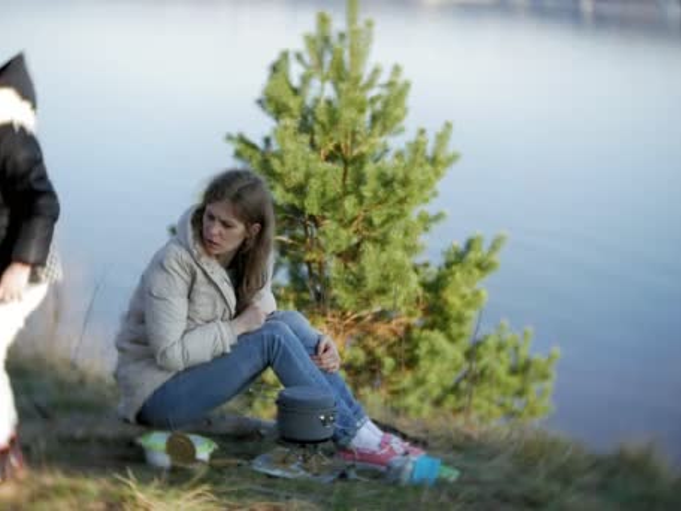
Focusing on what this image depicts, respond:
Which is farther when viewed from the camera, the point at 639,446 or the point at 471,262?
the point at 471,262

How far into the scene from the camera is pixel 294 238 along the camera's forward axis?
26.4 feet

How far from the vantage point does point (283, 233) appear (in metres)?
7.95

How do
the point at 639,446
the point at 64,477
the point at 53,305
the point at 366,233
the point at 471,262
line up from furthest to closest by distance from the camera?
1. the point at 471,262
2. the point at 366,233
3. the point at 53,305
4. the point at 639,446
5. the point at 64,477

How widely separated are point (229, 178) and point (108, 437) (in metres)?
0.90

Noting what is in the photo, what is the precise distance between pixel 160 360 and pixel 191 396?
0.16 metres

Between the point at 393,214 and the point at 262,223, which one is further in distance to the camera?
the point at 393,214

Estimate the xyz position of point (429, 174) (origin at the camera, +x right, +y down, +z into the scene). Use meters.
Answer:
(0.74, -0.68, 8.43)

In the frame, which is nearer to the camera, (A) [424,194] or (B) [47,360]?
(B) [47,360]

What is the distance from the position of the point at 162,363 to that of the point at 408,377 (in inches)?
243

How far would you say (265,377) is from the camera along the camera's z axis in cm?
801

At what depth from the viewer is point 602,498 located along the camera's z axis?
3.43m

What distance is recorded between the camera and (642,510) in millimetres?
3410

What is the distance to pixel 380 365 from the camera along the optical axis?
8.55 m

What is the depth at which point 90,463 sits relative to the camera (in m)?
3.01

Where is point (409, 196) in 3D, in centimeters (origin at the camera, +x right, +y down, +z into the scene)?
(57, -49, 833)

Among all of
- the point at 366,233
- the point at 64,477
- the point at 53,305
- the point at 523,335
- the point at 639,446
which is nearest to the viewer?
the point at 64,477

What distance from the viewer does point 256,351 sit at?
3125 millimetres

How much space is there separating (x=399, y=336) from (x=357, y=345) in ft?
1.88

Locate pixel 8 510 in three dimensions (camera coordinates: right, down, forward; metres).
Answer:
(-0.86, 0.66, 2.61)

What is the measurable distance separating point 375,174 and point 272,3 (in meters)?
59.7

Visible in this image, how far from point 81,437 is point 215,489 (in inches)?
19.8

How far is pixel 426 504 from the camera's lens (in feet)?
9.99
